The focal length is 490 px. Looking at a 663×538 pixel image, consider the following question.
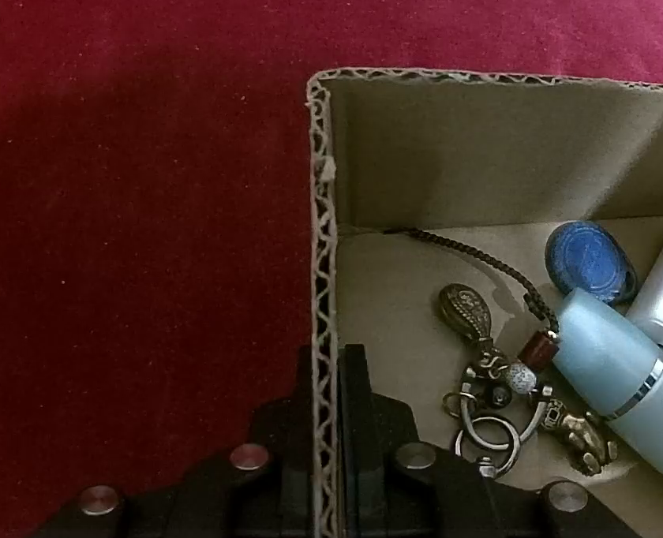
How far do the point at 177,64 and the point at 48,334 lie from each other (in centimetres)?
11.5

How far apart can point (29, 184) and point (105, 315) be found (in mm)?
67

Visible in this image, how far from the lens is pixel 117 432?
12.8cm

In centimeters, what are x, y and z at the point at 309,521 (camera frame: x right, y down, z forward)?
(-0.3, 3.9, 6.7)

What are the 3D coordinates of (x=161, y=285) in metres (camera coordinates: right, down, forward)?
(-0.052, 0.005, 0.144)

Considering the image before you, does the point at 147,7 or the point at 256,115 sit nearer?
the point at 256,115

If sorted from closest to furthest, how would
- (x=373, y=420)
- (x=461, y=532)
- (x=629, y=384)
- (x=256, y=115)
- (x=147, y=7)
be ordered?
(x=461, y=532) → (x=373, y=420) → (x=629, y=384) → (x=256, y=115) → (x=147, y=7)

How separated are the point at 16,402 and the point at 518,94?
16.8cm

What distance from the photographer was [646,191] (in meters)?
0.13

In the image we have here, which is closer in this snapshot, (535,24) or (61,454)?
(61,454)

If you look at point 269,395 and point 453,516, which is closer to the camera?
point 453,516

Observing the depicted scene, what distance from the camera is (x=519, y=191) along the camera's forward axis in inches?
4.98

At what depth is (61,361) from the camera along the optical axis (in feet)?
0.45

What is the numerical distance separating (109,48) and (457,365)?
18.8cm

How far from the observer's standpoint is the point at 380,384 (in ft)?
0.43

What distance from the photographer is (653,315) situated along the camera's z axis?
0.372 ft

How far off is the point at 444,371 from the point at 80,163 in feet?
0.48

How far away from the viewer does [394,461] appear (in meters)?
0.08

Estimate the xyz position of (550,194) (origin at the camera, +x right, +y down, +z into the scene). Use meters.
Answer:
(0.063, -0.021, 0.128)

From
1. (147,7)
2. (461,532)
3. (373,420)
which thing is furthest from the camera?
(147,7)

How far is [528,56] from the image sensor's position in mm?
172

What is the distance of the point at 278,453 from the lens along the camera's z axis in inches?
3.19

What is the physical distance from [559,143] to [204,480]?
0.11 metres
